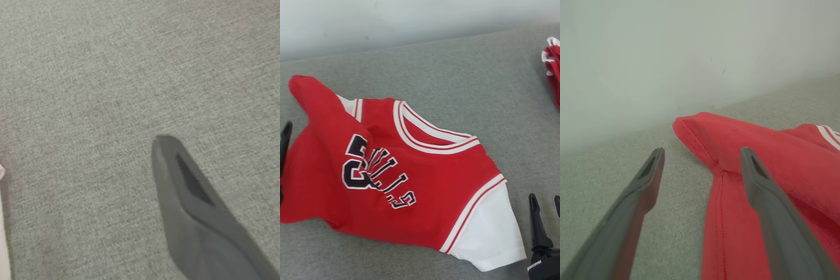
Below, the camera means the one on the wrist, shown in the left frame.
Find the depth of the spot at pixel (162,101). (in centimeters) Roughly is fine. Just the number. 19
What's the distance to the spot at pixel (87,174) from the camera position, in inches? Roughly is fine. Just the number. 7
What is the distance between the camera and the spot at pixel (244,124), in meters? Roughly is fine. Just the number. 0.17
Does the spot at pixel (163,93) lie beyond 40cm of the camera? no
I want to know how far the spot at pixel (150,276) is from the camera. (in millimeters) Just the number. 137
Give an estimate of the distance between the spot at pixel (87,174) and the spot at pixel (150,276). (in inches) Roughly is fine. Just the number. 2
